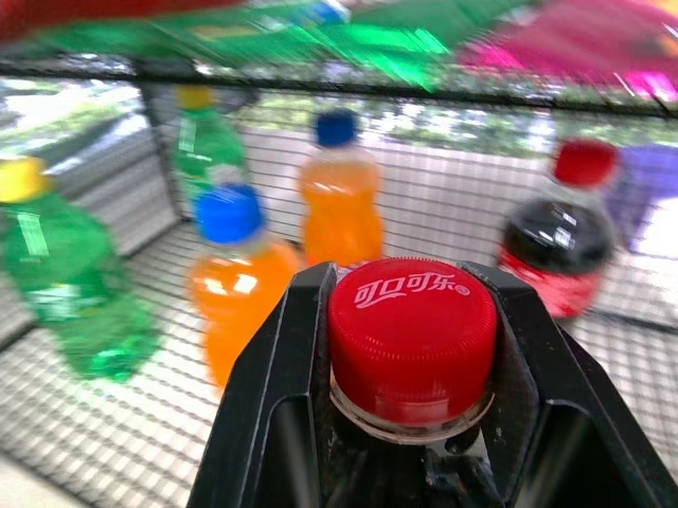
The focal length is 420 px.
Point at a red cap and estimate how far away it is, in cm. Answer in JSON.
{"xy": [412, 323], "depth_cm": 7.1}
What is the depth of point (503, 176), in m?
0.422
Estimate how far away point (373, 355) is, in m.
0.067
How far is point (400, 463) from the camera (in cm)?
7.2
